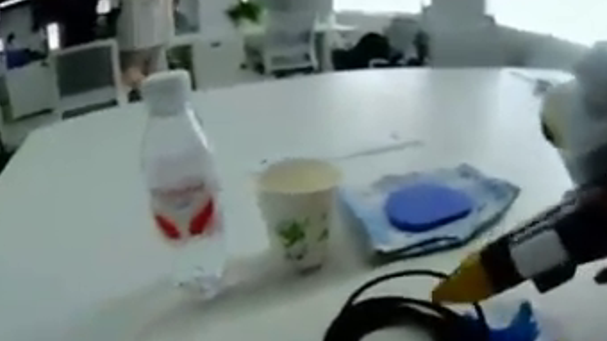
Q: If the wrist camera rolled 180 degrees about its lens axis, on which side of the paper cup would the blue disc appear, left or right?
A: left
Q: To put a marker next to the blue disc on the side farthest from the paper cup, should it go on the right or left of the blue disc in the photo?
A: right
